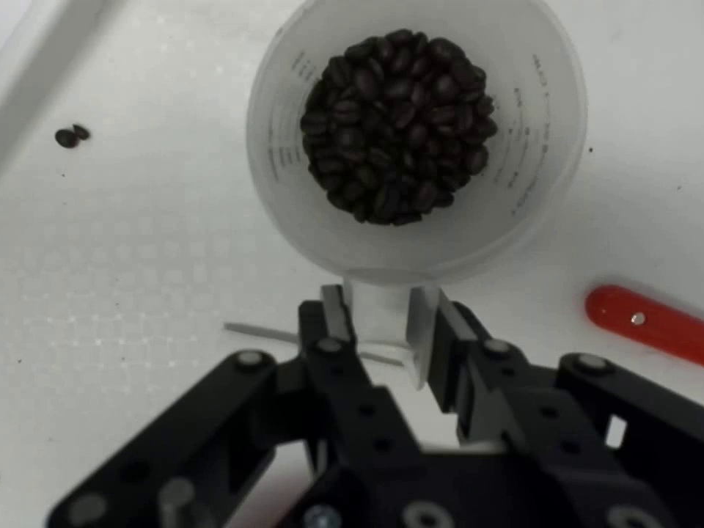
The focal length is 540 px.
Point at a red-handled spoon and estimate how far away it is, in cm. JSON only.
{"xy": [628, 314], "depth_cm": 20.3}
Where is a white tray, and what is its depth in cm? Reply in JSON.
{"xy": [16, 334], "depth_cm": 26.1}
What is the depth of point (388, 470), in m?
0.08
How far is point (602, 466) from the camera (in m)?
0.08
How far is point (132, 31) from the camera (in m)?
0.23
